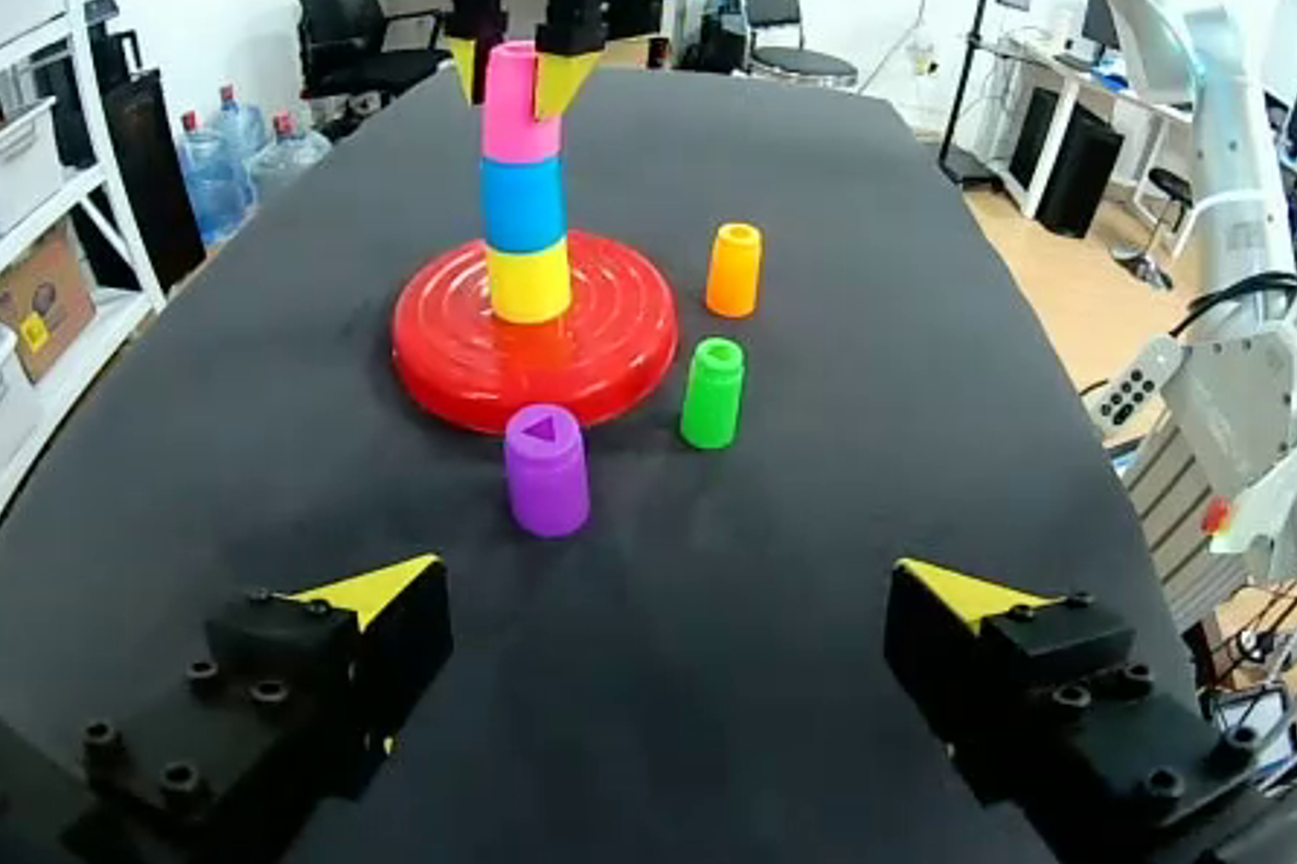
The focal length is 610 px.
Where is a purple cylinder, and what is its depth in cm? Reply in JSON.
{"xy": [542, 446], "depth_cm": 23.7}
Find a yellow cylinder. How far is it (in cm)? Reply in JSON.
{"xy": [530, 286], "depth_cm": 32.5}
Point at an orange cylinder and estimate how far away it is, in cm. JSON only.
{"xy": [737, 242], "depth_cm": 37.1}
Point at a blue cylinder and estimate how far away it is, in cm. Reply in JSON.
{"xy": [524, 193], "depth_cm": 29.3}
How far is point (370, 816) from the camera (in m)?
0.151
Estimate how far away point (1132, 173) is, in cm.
301.4
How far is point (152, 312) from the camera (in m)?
1.274
